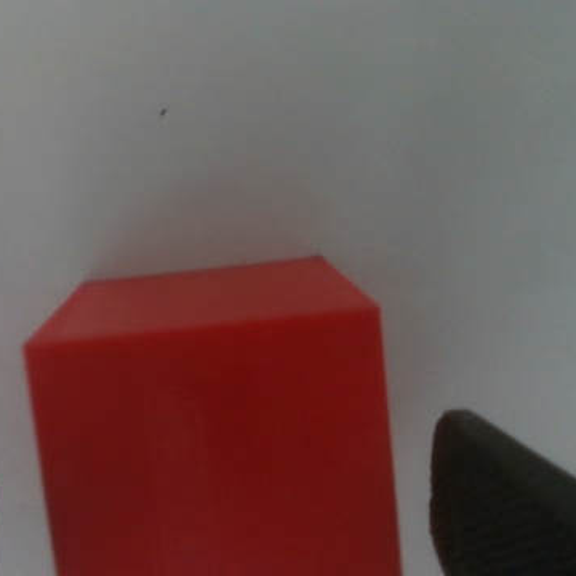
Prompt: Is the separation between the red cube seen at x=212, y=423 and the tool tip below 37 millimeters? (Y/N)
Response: Y.

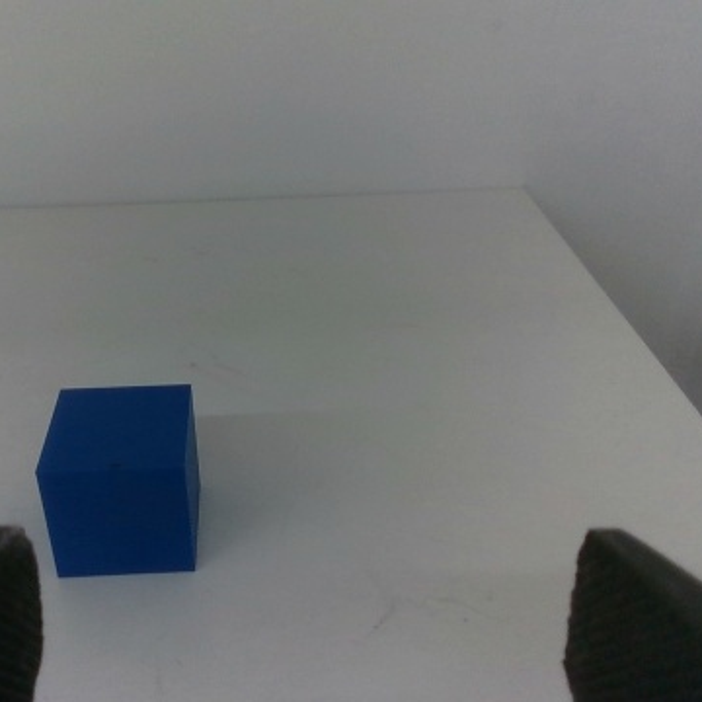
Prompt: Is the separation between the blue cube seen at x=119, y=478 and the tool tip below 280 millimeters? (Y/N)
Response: Y.

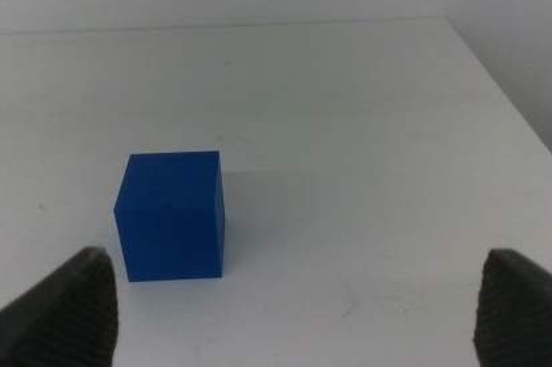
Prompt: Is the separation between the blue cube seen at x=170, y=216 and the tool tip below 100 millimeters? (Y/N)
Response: N.

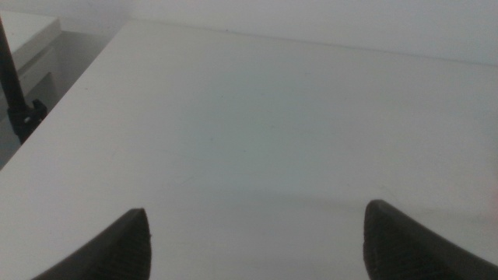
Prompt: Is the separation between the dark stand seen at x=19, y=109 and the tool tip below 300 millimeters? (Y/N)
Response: N.

